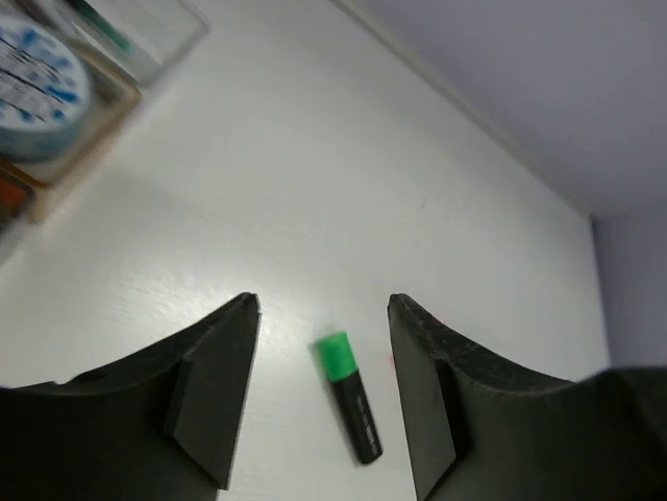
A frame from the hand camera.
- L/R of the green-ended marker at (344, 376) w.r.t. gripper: right
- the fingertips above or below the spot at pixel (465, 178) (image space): below
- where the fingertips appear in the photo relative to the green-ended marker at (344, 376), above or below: above
